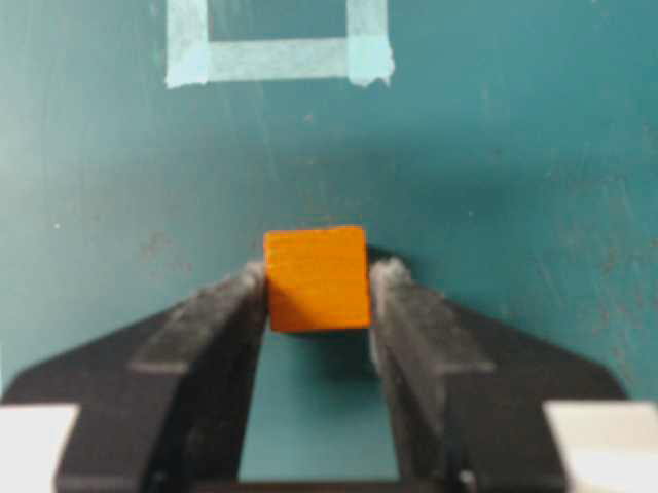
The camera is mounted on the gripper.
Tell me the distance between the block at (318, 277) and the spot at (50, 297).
approx 7.7 cm

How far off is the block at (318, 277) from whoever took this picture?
About 15.6 cm.

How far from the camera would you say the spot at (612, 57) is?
Approximately 19.3 cm.

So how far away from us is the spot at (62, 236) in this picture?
Looks like 18.3 cm.

